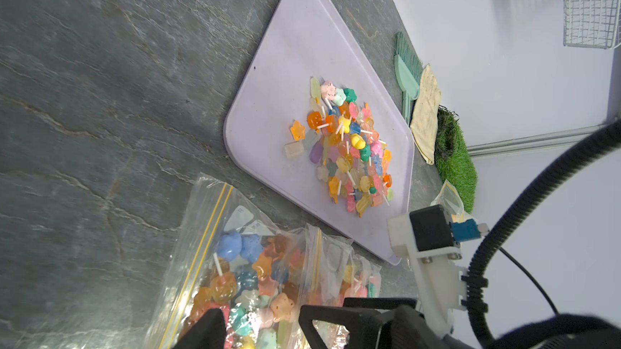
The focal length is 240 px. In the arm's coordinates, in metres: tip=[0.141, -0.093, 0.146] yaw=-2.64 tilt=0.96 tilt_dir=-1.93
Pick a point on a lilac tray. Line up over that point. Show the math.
Lilac tray: at (308, 46)
Where the gripper would land: (184, 272)
Offset right in the picture ≈ 0.148 m
Offset up in the picture ≈ 0.237 m
Picture right, in the arm's axes = (cos(yaw), sin(yaw)) = (cos(-2.64), sin(-2.64)) = (-0.877, -0.481)
Picture up, in the arm's axes = (-sin(yaw), cos(yaw)) = (0.481, -0.877)
Move = offset right · picture right + offset up · picture up = 0.148 · (-0.877, -0.481) + 0.237 · (0.481, -0.877) = (-0.016, -0.279) m
New position = tip + move = (0.141, -0.093) + (-0.016, -0.279) = (0.125, -0.372) m
Distance to move = √((-0.016)² + (-0.279)²) = 0.279 m
Lined up to begin with (within 0.02 m)? 0.279 ≥ 0.02, so no
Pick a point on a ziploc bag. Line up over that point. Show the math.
Ziploc bag: at (237, 262)
Where the gripper would land: (184, 272)
Offset right in the picture ≈ 0.043 m
Offset up in the picture ≈ 0.001 m
Picture right, in the arm's axes = (cos(yaw), sin(yaw)) = (cos(-2.64), sin(-2.64)) = (-0.877, -0.481)
Picture up, in the arm's axes = (-sin(yaw), cos(yaw)) = (0.481, -0.877)
Move = offset right · picture right + offset up · picture up = 0.043 · (-0.877, -0.481) + 0.001 · (0.481, -0.877) = (-0.037, -0.022) m
New position = tip + move = (0.141, -0.093) + (-0.037, -0.022) = (0.104, -0.115) m
Distance to move = √((-0.037)² + (-0.022)²) = 0.043 m
Lined up to begin with (within 0.02 m)? 0.043 ≥ 0.02, so no
